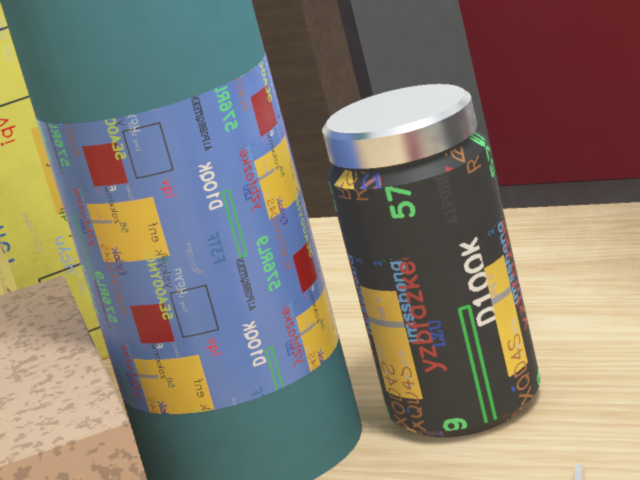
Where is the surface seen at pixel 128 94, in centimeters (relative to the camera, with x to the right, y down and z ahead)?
(-6.6, -5.0, 61.0)

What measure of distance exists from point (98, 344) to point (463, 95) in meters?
0.266

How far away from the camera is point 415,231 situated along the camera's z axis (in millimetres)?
637

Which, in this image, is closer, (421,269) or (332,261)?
(421,269)

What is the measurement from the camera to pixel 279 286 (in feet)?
2.120

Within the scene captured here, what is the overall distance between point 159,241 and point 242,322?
1.70 inches

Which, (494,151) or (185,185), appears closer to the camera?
(185,185)

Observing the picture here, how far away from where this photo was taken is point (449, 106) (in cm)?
63.7

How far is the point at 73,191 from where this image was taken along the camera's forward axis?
638 mm

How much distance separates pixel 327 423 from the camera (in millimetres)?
669

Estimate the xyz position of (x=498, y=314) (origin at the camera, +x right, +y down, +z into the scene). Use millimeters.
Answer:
(66, 28, 655)

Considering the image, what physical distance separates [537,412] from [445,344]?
0.167 ft

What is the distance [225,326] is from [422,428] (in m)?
0.088

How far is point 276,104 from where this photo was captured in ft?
2.139

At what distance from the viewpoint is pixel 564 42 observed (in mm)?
3531

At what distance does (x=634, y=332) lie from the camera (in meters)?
0.721

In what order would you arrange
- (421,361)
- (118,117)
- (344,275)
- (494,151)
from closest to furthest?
(118,117)
(421,361)
(344,275)
(494,151)

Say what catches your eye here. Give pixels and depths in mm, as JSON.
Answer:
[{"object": "jar", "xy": [431, 260], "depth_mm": 641}]
